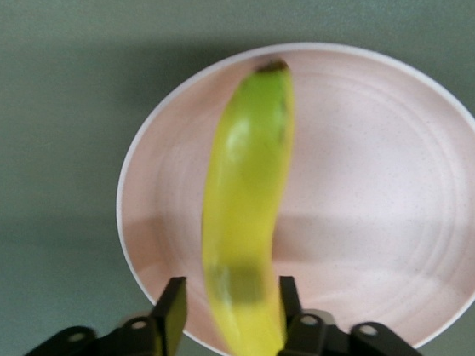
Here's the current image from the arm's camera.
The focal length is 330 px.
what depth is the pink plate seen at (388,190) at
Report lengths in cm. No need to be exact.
about 17 centimeters
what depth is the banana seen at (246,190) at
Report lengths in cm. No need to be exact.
about 15 centimeters
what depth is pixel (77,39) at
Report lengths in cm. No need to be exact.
about 17 centimeters
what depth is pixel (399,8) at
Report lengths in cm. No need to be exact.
about 14 centimeters
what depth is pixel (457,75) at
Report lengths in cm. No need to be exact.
about 15 centimeters
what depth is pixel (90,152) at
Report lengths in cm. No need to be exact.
about 20 centimeters
